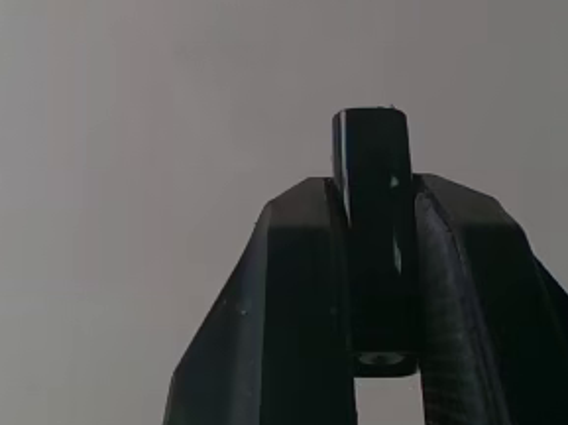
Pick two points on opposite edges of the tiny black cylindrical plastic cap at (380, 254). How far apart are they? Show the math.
True size ≈ 3.4 cm
Endpoints: (366, 109), (393, 375)
Apparent size = √((393 − 366)² + (375 − 109)²) = 267 px
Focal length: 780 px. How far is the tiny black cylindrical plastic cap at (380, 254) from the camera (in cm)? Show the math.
Depth = focal length × true size ÷ apparent size = 780 × 3.4 ÷ 267 = 9.9 cm
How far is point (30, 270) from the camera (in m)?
0.19
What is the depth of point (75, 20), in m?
0.25
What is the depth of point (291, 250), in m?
0.07
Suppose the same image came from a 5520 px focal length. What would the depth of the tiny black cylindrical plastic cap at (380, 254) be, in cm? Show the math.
Depth = focal length × true size ÷ apparent size = 5520 × 3.4 ÷ 267 = 70.3 cm
